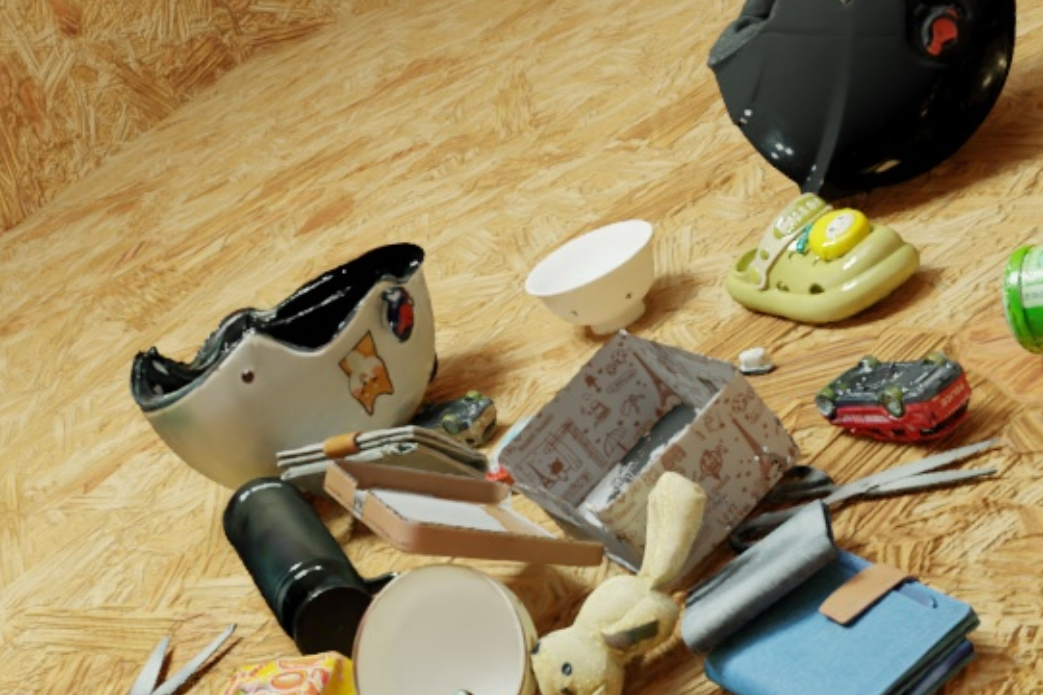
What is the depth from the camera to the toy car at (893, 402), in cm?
112.1
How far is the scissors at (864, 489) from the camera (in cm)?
108.2
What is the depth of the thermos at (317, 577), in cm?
127.7
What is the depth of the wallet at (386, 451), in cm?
134.0
